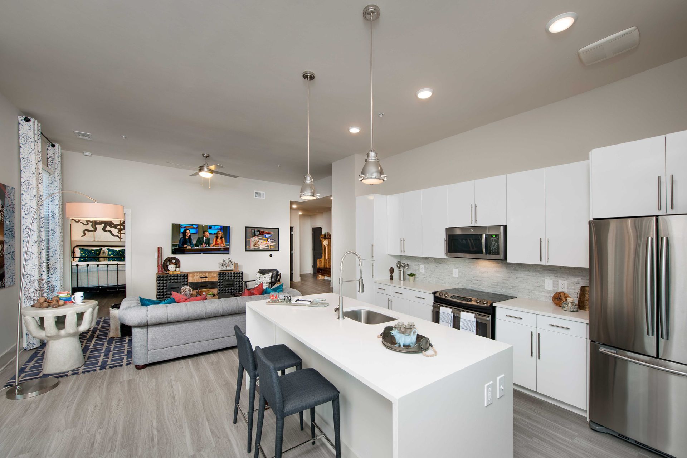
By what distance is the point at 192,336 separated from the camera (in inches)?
149

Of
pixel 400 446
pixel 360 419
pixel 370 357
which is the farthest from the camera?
pixel 360 419

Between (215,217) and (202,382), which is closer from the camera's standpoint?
(202,382)

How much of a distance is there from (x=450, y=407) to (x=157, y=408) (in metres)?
2.72

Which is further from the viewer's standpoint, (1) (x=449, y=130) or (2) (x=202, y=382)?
(1) (x=449, y=130)

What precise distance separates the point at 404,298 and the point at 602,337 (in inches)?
89.3

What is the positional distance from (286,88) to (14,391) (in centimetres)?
405

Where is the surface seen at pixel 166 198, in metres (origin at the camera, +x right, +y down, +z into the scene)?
(-3.94, -0.68, 6.56)

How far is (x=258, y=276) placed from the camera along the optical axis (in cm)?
729

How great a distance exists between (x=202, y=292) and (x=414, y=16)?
6.18 m

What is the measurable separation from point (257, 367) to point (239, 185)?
6192 millimetres

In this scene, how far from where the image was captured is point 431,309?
3.83 metres

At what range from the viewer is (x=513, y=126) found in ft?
12.0

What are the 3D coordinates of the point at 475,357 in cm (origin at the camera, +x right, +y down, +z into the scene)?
(70, 68, 155)

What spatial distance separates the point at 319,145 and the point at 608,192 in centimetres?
371

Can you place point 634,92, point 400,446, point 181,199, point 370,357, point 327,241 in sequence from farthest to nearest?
point 327,241 > point 181,199 > point 634,92 > point 370,357 > point 400,446

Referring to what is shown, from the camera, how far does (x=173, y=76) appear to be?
112 inches

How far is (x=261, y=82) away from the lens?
294 cm

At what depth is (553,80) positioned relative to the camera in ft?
9.27

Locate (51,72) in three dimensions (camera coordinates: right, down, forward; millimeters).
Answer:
(-2804, -1499, 2822)

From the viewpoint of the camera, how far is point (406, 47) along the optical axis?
2398 mm

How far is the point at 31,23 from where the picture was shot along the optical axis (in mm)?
2172

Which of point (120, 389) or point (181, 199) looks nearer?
point (120, 389)
